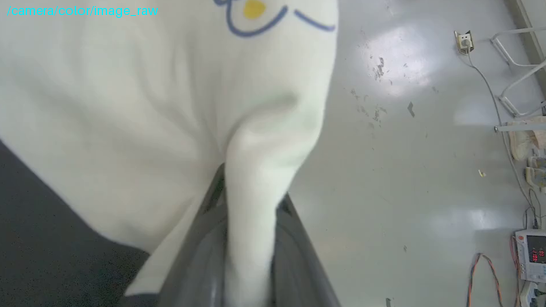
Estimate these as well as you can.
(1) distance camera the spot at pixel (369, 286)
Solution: ~80.4 cm.
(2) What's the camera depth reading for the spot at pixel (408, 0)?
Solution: ~126.7 cm.
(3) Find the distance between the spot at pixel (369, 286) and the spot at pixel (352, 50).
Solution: ~71.0 cm.
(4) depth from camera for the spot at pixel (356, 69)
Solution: ~93.7 cm.
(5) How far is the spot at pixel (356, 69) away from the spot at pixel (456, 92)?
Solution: ~72.6 cm.
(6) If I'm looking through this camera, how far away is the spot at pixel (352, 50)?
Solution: ~94.5 cm.
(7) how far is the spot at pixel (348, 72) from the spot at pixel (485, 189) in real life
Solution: ~96.6 cm.
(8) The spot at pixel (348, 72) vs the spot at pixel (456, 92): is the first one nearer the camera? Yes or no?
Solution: Yes.
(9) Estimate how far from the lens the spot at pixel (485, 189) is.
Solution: ~139.1 cm.
